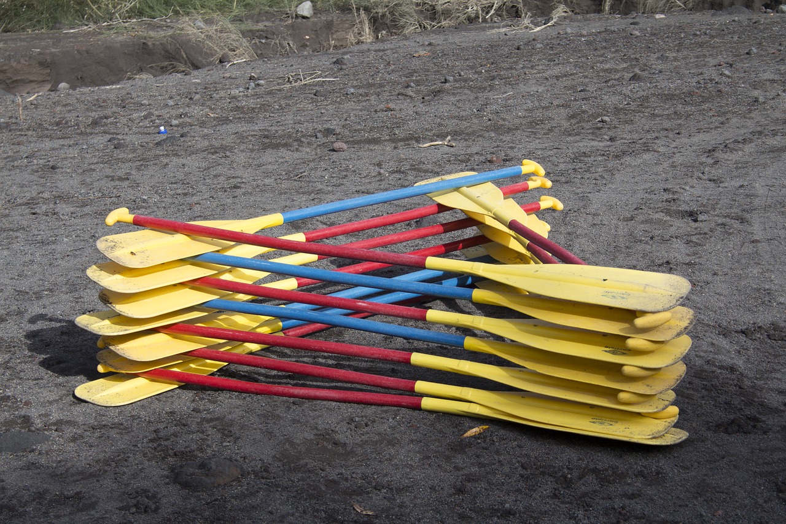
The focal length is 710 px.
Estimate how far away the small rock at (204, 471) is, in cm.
238.5
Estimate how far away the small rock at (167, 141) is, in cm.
665.6
